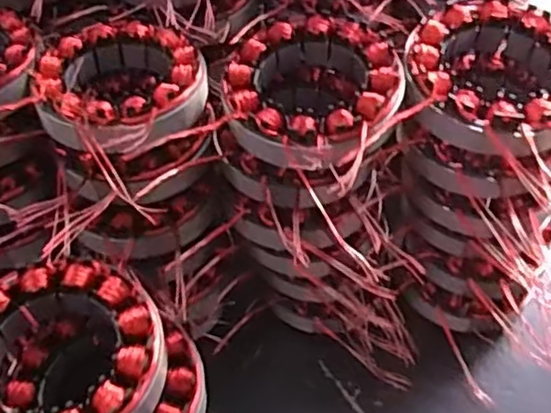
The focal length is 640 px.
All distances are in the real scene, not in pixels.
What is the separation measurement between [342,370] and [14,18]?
29.2 centimetres

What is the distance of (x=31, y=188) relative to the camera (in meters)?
0.359

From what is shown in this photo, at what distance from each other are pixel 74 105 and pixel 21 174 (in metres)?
0.076

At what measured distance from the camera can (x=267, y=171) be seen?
317mm

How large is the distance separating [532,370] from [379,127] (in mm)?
220

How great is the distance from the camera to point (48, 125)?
31.7cm

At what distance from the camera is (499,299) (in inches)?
15.68

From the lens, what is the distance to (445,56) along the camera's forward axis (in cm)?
33.5

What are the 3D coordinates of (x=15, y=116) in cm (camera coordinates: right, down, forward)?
(-14.1, -4.9, 33.7)

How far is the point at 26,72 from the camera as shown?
0.318 meters

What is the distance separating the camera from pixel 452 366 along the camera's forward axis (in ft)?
1.362

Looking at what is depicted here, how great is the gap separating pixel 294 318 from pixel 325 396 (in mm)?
52

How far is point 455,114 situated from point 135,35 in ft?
0.563

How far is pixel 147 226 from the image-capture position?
0.336 metres

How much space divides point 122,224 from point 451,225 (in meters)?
0.188

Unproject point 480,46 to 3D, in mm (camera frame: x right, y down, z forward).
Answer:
(109, -86, 346)

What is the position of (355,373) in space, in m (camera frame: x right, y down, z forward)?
(0.051, 0.108, 0.418)

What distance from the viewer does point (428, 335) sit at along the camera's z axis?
0.423 meters
